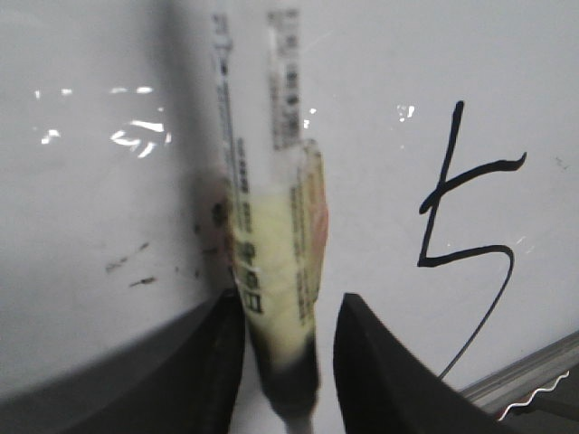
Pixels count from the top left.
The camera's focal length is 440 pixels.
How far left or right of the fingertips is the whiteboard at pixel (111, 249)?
left: 0.039 meters

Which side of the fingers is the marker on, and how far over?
left: 0.002 meters

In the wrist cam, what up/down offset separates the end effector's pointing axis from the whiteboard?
up: 0.026 meters

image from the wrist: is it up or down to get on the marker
up

